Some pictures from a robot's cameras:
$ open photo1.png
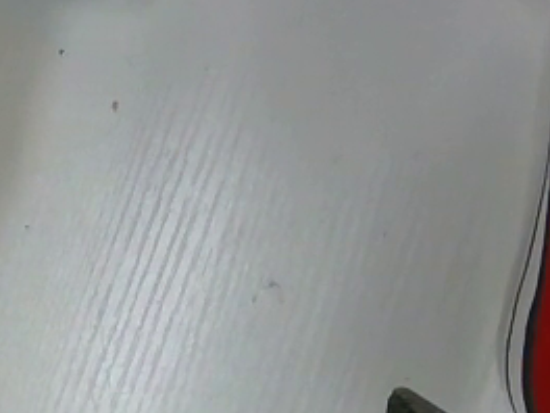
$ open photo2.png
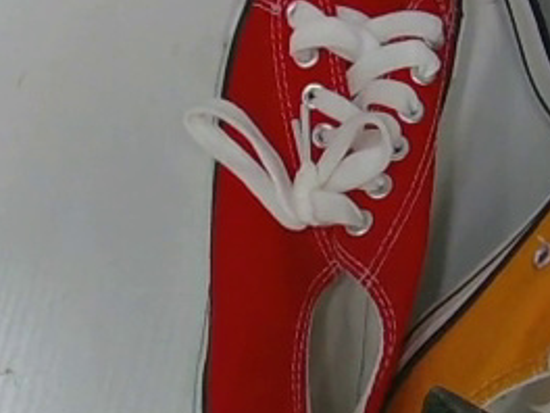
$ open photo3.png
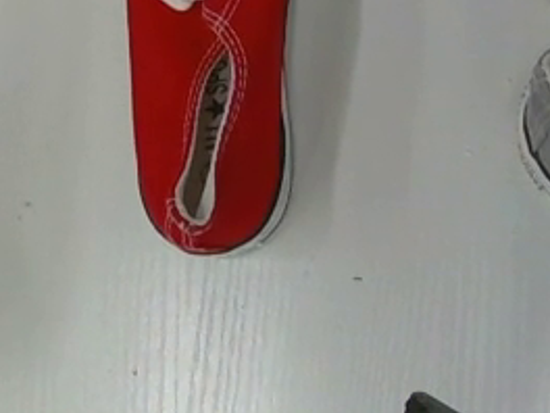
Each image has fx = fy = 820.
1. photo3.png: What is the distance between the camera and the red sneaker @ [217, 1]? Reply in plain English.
Roughly 31.0 centimeters.
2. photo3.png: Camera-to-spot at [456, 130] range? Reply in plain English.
33.9 centimeters or so.
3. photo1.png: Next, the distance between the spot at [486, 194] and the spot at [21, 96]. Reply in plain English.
Just about 16.4 centimeters.
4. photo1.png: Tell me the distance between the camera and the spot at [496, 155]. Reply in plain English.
The depth is 26.3 centimeters.
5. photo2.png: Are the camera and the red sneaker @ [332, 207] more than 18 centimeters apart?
yes
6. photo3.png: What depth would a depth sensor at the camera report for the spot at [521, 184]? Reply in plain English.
Roughly 33.0 centimeters.
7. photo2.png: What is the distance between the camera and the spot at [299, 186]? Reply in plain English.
Around 29.1 centimeters.
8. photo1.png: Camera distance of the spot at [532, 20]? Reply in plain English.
Close to 26.3 centimeters.
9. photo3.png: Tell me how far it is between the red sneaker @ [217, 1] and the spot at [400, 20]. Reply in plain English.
My estimate is 8.3 centimeters.
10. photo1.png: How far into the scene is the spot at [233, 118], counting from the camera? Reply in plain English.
It's about 27.8 centimeters away.
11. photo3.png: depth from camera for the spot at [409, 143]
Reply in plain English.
It's 34.3 centimeters away.
